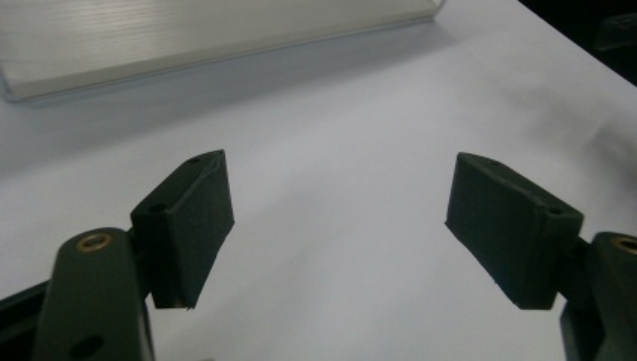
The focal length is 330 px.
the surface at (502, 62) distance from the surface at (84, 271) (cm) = 43.5
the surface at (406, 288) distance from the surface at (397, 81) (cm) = 18.5
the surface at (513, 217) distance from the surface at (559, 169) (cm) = 27.2
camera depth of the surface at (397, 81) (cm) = 29.2
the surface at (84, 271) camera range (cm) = 6.2
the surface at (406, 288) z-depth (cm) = 18.5
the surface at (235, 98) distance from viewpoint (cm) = 22.5
